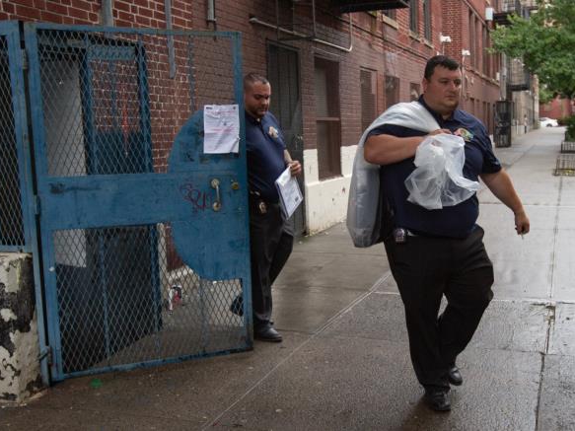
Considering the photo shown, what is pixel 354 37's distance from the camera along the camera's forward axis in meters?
11.8

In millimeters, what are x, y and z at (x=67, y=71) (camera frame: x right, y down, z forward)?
(-1472, -964, 4632)

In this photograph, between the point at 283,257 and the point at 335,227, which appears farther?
the point at 335,227

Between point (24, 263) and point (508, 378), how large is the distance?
293 cm

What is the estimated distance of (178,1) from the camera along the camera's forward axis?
6.69m

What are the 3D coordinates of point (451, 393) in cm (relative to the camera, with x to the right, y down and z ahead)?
(95, 103, 400)

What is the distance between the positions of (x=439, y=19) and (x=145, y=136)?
1700 centimetres

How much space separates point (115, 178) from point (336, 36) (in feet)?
24.4

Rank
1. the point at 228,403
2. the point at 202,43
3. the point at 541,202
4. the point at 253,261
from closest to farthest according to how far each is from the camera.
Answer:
the point at 228,403 < the point at 253,261 < the point at 202,43 < the point at 541,202

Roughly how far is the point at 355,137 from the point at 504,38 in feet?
40.9

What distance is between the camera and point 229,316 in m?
5.24

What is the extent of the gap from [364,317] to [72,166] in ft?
8.47

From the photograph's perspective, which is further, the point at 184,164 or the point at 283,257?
the point at 283,257

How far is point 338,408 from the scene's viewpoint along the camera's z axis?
150 inches

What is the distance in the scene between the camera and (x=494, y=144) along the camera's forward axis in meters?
31.4

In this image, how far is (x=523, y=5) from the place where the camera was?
38.0 meters

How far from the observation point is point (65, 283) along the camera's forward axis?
4229 millimetres

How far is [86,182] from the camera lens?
406cm

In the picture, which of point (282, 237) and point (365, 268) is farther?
point (365, 268)

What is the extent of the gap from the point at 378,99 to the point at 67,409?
10.6m

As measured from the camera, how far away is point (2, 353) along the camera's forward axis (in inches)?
153

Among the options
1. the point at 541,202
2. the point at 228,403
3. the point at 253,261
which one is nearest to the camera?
the point at 228,403

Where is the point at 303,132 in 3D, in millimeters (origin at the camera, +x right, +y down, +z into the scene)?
(218, -1145, 9554)
